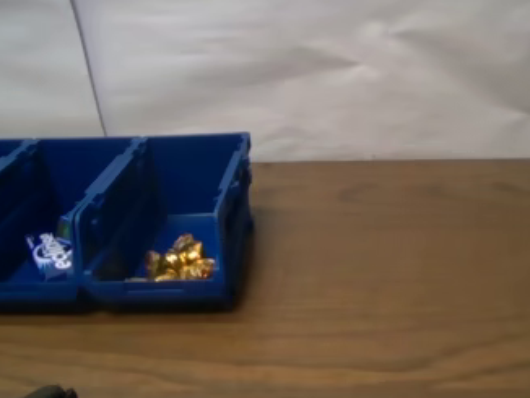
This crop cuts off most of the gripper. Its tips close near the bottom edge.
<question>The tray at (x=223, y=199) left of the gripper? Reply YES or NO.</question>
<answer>YES.</answer>
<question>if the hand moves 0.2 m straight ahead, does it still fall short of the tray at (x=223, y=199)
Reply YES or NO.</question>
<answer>YES.</answer>
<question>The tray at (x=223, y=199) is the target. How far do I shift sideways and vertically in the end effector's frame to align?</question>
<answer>Left: 0.081 m, then down: 0.083 m.</answer>
